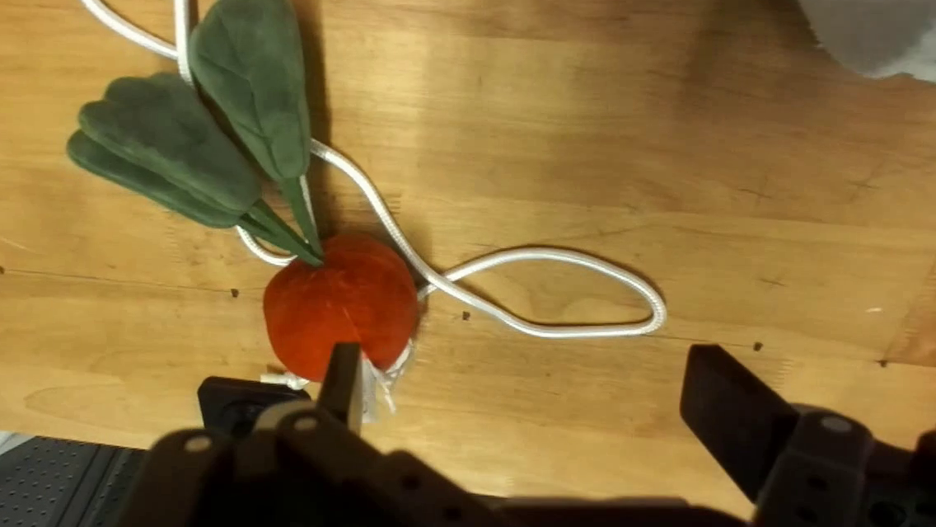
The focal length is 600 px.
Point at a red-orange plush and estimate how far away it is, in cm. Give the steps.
Pixel: (344, 301)
Edges: (266, 319), (416, 292)
Size in the image = √((416 - 266)² + (319 - 292)²) = 152 px
True size ≈ 7.4 cm
Distance from the camera = focal length · true size / size in the image = 600 · 7.4 / 152 = 29.2 cm
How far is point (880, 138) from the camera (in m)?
0.268
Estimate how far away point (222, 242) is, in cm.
34.8
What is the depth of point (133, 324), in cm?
38.9
